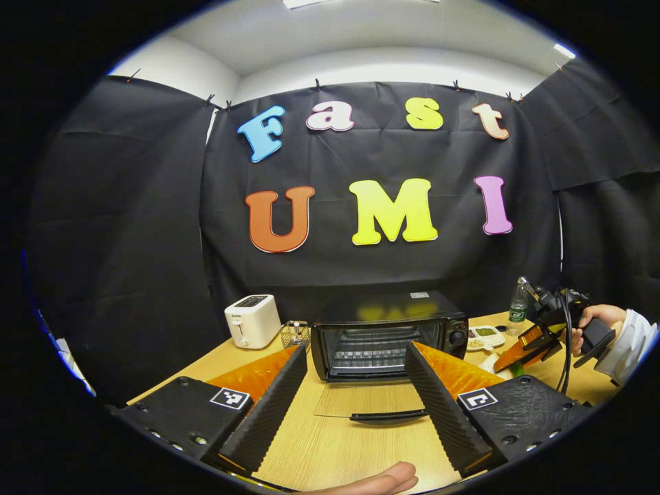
Estimate the distance that separates the electric oven near (389, 335) and the spot at pixel (511, 286). Measure in centimeters. Just the number.
Answer:
63.3
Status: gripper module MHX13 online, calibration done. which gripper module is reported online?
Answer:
MHX13
Quick one: depth of the electric oven near (389, 335), in centimeters? Just the number.
Answer:
59.2
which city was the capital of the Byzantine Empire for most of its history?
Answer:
Constantinople
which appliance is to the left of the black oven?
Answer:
A white toaster
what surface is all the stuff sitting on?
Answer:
It's all on a light wood-look tabletop.
The spot at pixel (486, 308) or the spot at pixel (450, 370): which one is nearer the camera?
Answer:
spot at pixel (450, 370)
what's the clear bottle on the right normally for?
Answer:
It's normally used to hold a drink such as water.
